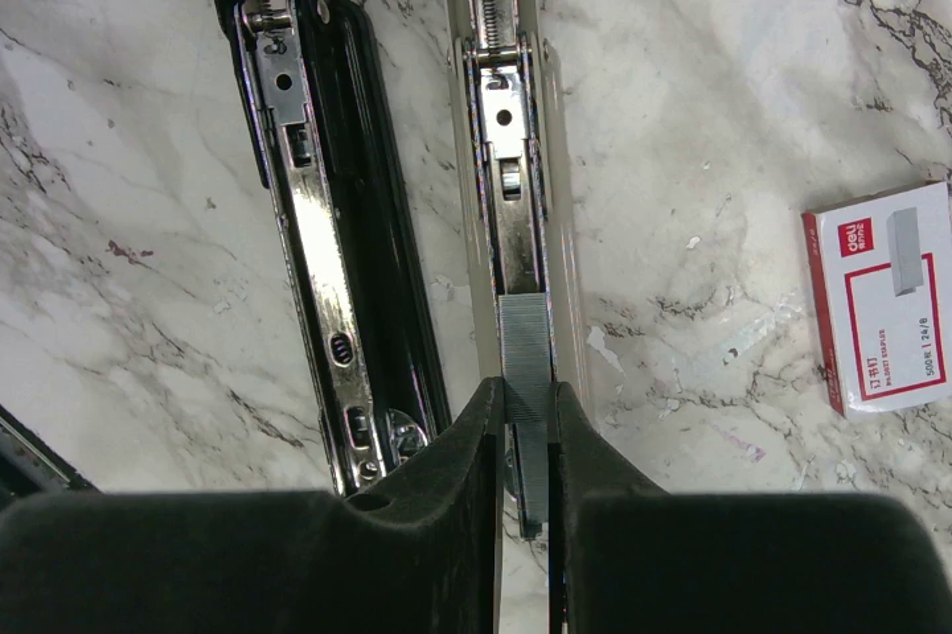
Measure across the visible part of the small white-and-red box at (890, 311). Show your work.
True span ≈ 6.8 cm
Edges: (874, 195), (904, 406)
Span in pixels = √((904 − 874)² + (406 − 195)²) = 213 px
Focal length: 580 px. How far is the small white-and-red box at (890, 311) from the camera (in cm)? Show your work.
Depth = focal length × true span / span in pixels = 580 × 6.8 / 213 = 18.5 cm
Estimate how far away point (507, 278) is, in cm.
15.2
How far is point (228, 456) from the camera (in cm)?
20.2
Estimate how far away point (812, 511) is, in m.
0.03
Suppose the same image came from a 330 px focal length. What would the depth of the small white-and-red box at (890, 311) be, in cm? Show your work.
Depth = focal length × true span / span in pixels = 330 × 6.8 / 213 = 10.5 cm
